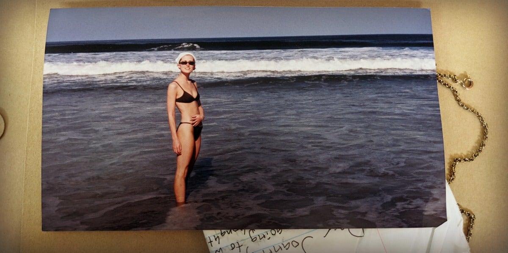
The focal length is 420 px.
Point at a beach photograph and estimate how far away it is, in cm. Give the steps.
Location: (251, 119)
Edge pixels: (44, 119), (440, 119)
Span in the image = 440 - 44 = 396 px
True span ≈ 15.0 cm
Depth = focal length * true span / span in the image = 420 * 15.0 / 396 = 15.9 cm
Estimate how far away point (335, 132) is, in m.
0.16
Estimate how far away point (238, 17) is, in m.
0.16
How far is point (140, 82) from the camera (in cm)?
16.0
